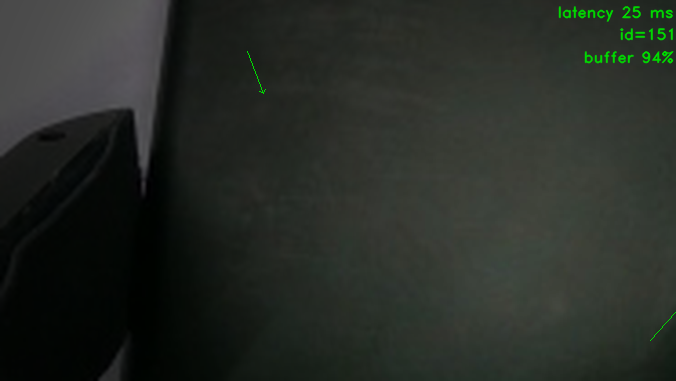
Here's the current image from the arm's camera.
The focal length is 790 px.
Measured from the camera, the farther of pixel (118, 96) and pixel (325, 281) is pixel (118, 96).
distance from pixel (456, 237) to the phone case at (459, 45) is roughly 2.2 centimetres
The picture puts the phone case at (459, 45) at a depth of 8.8 centimetres.
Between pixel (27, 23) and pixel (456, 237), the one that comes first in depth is pixel (456, 237).
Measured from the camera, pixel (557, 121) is 8.6 centimetres away.
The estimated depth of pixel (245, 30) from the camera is 9.1 centimetres.
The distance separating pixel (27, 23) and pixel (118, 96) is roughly 1.7 centimetres.
